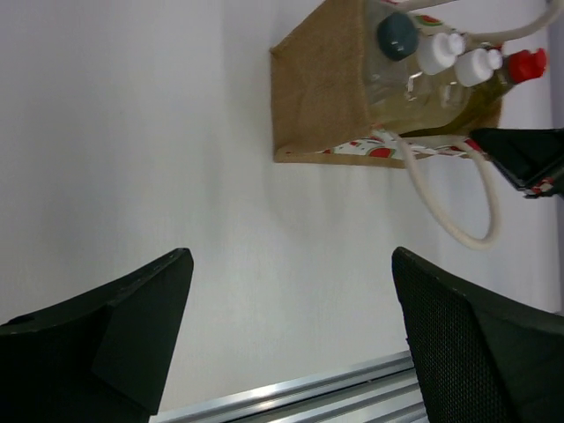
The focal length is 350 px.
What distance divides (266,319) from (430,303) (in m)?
0.32

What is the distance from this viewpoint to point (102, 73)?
33.2 cm

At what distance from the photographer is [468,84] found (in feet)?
1.09

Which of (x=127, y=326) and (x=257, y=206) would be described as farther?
(x=257, y=206)

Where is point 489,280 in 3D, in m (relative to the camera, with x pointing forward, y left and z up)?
(0.603, -0.359, -0.121)

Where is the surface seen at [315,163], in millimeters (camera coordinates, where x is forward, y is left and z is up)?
(442, -38, 62)

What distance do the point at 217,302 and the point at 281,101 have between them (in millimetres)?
238

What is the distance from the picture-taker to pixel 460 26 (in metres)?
0.60

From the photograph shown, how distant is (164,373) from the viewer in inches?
4.72

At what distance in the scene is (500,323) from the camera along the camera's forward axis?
7.2 centimetres

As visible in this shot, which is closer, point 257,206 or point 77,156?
point 77,156

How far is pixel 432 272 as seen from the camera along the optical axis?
11.1 centimetres

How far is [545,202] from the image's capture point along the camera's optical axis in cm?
70.2

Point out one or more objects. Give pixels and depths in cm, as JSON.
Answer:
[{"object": "bag", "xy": [322, 84], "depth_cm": 32.8}]

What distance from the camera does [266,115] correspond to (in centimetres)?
41.3

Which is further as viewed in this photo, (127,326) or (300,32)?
(300,32)

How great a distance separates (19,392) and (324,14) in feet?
1.14

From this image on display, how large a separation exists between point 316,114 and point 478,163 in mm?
182
